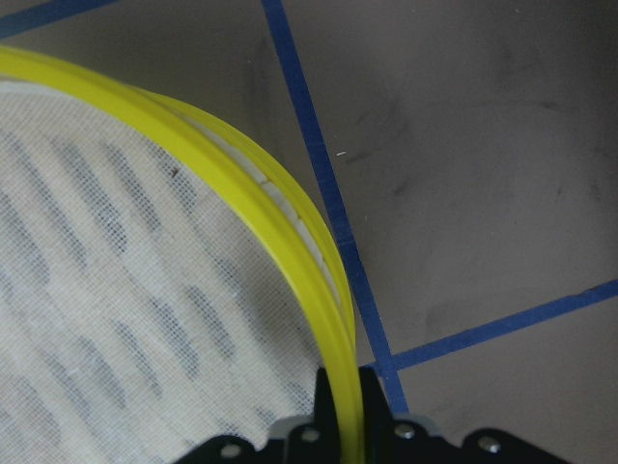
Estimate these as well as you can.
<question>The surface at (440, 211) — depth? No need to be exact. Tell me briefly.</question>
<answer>Estimated at 251 millimetres.</answer>
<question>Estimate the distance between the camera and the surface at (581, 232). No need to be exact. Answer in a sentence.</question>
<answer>I'd estimate 258 millimetres.</answer>
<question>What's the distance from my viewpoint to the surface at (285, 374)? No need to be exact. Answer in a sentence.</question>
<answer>The camera is 165 millimetres from the surface at (285, 374).</answer>
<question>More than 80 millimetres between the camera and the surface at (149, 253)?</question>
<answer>yes</answer>
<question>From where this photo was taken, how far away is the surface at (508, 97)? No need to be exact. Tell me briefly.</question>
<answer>Somewhere near 245 millimetres.</answer>
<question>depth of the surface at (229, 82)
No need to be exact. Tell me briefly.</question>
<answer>Looks like 235 millimetres.</answer>
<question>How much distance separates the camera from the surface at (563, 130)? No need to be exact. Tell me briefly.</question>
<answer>249 millimetres, roughly.</answer>
